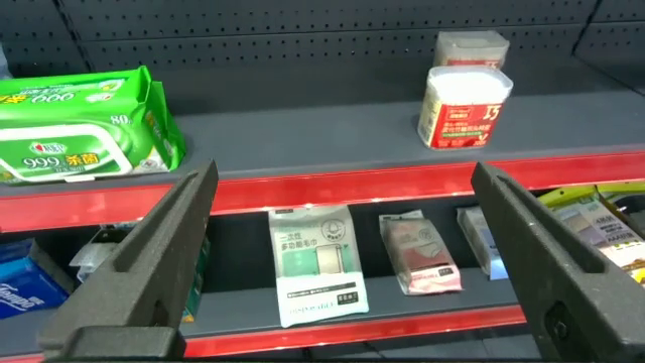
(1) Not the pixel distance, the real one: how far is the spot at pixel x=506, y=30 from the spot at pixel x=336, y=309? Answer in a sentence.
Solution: That's roughly 60.8 cm.
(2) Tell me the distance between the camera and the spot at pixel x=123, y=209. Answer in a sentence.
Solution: It's 36.2 cm away.
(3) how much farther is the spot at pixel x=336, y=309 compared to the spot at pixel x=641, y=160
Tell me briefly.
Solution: by 25.1 cm
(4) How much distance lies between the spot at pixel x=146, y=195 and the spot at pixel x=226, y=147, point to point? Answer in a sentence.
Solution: It comes to 10.4 cm.
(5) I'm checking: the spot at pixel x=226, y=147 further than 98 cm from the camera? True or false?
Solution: false
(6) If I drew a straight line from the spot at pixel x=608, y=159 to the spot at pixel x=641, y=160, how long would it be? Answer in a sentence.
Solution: I get 4.3 cm.
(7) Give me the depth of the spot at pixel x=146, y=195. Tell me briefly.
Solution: Approximately 35.7 cm.
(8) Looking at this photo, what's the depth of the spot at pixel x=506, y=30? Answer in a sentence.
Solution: The camera is 59.3 cm from the spot at pixel x=506, y=30.
